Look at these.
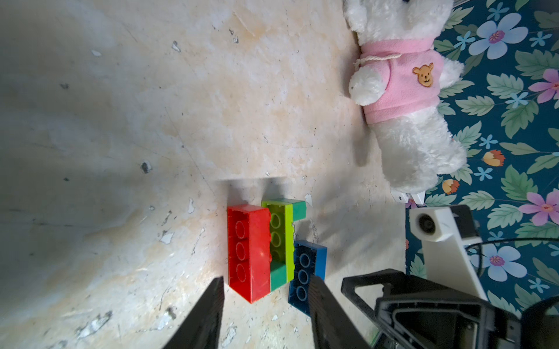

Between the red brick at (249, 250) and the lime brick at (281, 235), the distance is 39 mm.
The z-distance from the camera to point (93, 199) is 108 mm.
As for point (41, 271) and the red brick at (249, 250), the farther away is the red brick at (249, 250).
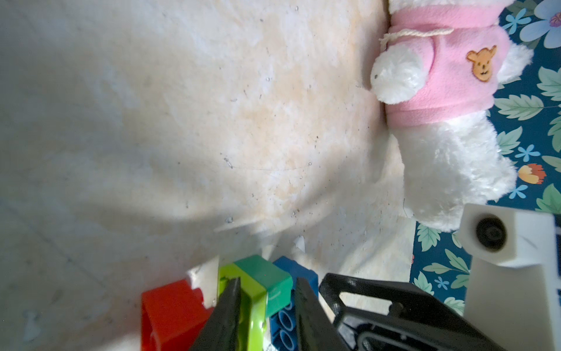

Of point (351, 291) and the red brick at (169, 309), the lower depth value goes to the red brick at (169, 309).
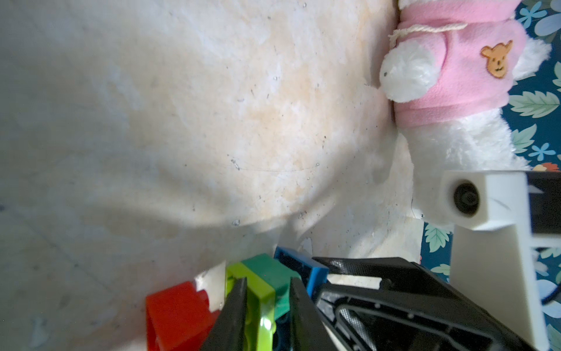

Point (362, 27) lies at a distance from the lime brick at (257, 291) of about 219 mm.
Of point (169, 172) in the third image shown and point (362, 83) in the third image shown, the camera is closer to point (169, 172) in the third image shown.
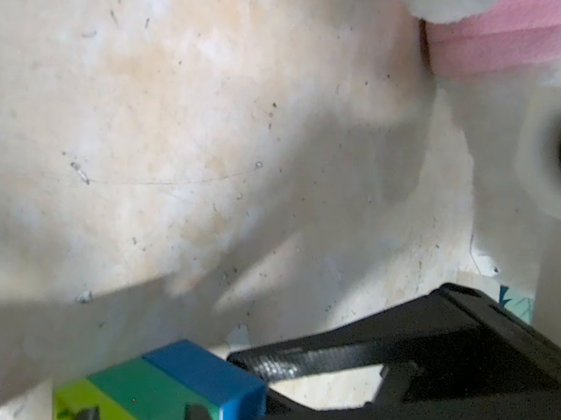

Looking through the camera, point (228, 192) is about 147 mm away.
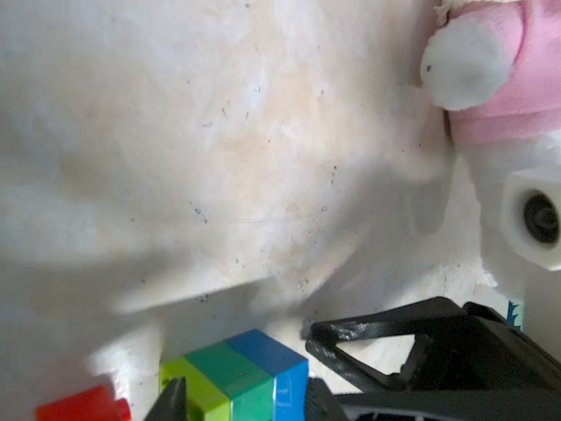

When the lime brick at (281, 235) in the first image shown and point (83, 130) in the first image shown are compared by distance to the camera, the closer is point (83, 130) in the first image shown.
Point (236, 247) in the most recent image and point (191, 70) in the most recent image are 67 mm apart.
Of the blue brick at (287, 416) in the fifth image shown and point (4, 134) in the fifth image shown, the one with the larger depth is the blue brick at (287, 416) in the fifth image shown.
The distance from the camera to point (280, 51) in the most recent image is 142 mm.
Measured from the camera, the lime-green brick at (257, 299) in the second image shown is 91 mm away.
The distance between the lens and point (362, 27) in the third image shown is 179 mm.
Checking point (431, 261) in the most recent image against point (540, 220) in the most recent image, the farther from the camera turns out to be point (431, 261) in the most recent image.
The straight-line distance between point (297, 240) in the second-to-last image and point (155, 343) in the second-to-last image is 79 mm.
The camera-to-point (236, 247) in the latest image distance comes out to 135 mm.
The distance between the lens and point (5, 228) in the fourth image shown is 82 mm.
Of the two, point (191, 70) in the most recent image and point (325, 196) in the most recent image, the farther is point (325, 196) in the most recent image.
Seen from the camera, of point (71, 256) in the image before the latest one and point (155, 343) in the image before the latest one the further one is point (155, 343) in the image before the latest one.
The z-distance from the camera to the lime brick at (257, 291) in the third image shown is 91 mm.
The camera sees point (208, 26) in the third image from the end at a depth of 89 mm.
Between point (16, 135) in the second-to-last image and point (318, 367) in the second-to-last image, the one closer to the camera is point (16, 135) in the second-to-last image.
